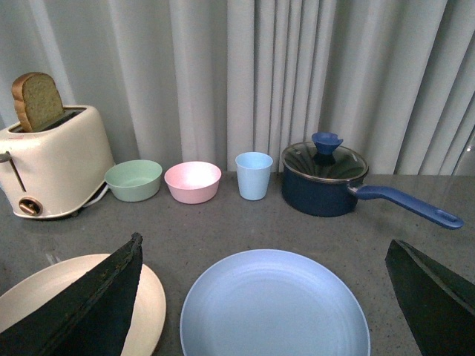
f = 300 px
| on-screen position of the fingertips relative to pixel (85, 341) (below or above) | Above |
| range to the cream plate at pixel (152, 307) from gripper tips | 12.9 inches |
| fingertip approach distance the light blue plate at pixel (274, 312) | 6.8 inches |
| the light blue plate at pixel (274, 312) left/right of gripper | Right |
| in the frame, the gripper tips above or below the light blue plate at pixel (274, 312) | Above |
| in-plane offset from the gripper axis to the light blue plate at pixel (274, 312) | Right 1.6 inches and down 10.7 inches |
